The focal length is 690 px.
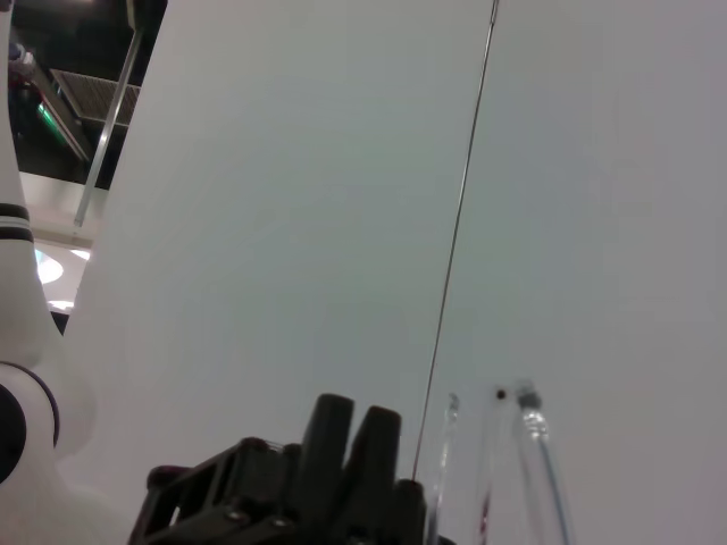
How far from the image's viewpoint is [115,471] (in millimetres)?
756

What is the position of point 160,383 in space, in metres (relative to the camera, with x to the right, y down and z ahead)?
(-0.239, 0.123, 0.784)

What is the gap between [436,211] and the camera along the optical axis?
34.18 inches

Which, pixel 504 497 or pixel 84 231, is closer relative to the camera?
pixel 504 497

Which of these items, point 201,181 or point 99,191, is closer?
point 201,181

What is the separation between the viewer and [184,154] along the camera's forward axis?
855mm

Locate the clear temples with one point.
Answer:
(529, 455)

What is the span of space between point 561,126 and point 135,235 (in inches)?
21.80

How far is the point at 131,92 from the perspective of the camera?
465.4 cm

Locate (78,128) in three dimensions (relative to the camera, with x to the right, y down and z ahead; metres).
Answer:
(-2.107, -1.055, 5.000)

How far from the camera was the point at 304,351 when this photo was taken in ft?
2.663

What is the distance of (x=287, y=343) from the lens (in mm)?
812

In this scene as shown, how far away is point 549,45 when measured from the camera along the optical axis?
92.9cm

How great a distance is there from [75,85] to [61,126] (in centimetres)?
36.9

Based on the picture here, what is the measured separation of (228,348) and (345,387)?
14.4 cm

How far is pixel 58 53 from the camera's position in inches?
178.24

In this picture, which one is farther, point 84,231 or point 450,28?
point 84,231

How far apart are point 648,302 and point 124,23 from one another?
4.562 meters
